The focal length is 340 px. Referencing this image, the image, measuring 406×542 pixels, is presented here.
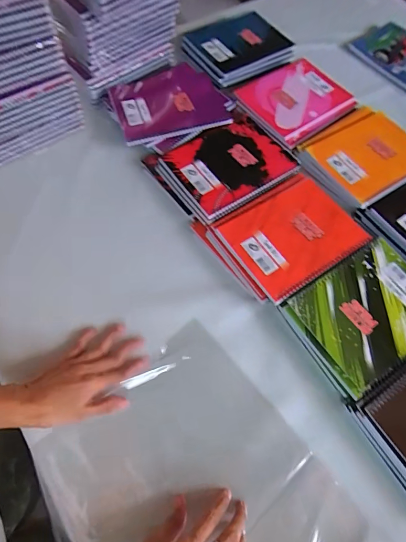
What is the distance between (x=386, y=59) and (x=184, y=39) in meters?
0.485

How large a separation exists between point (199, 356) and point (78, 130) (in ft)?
1.596

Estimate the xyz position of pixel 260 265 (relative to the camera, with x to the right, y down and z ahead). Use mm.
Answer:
(87, -8, 517)

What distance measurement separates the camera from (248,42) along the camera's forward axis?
0.811m

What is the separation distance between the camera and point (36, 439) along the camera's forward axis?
41.7cm

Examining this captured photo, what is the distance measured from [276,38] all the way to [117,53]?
0.360 metres

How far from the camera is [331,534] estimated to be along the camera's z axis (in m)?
0.407

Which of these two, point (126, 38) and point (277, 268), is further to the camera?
point (126, 38)

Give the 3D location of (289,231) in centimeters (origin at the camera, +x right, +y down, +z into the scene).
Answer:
(13.7, -6.2, 54.5)

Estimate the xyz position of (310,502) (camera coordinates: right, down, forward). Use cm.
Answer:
(13.3, 28.6, 42.5)

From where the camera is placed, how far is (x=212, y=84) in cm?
72.6

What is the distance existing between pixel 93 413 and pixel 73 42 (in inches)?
24.53

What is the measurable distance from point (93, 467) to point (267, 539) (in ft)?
0.756

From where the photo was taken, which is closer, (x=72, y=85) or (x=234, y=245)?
(x=234, y=245)

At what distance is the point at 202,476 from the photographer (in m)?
0.415

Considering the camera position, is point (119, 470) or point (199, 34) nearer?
point (119, 470)

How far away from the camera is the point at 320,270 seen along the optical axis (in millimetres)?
516

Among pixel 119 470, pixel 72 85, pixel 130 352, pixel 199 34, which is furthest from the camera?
pixel 199 34

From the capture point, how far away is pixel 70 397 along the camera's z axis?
0.406 metres

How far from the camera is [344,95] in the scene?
70.5 centimetres

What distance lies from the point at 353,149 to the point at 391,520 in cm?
56.8

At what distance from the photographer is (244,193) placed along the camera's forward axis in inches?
22.50

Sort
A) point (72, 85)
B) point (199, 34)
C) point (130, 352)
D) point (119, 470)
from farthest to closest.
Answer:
point (199, 34) > point (72, 85) > point (130, 352) > point (119, 470)
